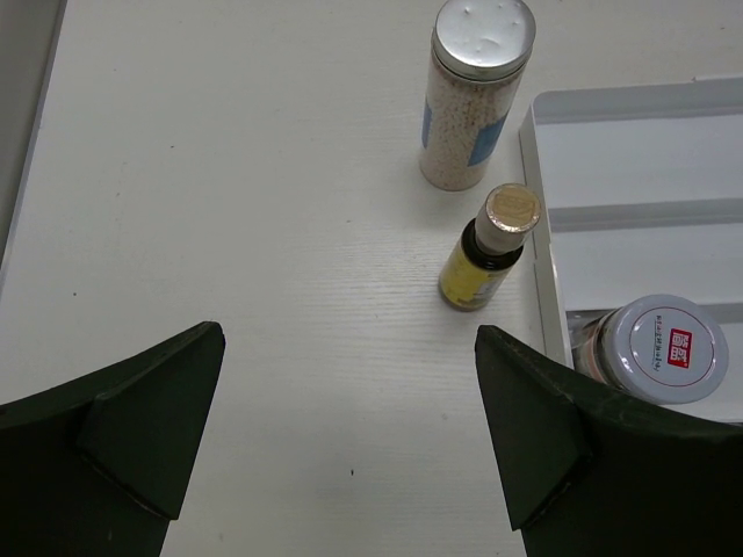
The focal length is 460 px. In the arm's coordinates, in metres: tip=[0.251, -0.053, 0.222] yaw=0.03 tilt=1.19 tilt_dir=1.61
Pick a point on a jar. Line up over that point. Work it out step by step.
Jar: pixel (658, 348)
Where the gripper would land: (364, 386)
Gap right in the image ~ 0.166 m
Gap up in the image ~ 0.012 m
Image right, in the arm's axes = (cos(yaw), sin(yaw)) = (cos(0.03), sin(0.03)) = (1.000, 0.030)
Image up, in the arm's axes = (-sin(yaw), cos(yaw)) = (-0.030, 1.000)
Move = gap right * image right + gap up * image up = 0.166 * (1.000, 0.030) + 0.012 * (-0.030, 1.000) = (0.166, 0.017) m
Goal = tip + move = (0.251, -0.053) + (0.166, 0.017) = (0.417, -0.036) m
Distance to move = sqrt(0.166**2 + 0.017**2) = 0.167 m
Lined up already (within 0.02 m)? 0.167 >= 0.02, so no
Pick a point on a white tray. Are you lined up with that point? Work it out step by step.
White tray: pixel (633, 167)
Where the gripper would land: (364, 386)
Gap right in the image ~ 0.228 m
Gap up in the image ~ 0.180 m
Image right, in the arm's axes = (cos(yaw), sin(yaw)) = (cos(0.03), sin(0.03)) = (1.000, 0.030)
Image up, in the arm's axes = (-sin(yaw), cos(yaw)) = (-0.030, 1.000)
Move = gap right * image right + gap up * image up = 0.228 * (1.000, 0.030) + 0.180 * (-0.030, 1.000) = (0.223, 0.187) m
Goal = tip + move = (0.251, -0.053) + (0.223, 0.187) = (0.474, 0.134) m
Distance to move = sqrt(0.223**2 + 0.187**2) = 0.291 m
Lined up (within 0.02 m)? 0.291 >= 0.02, so no
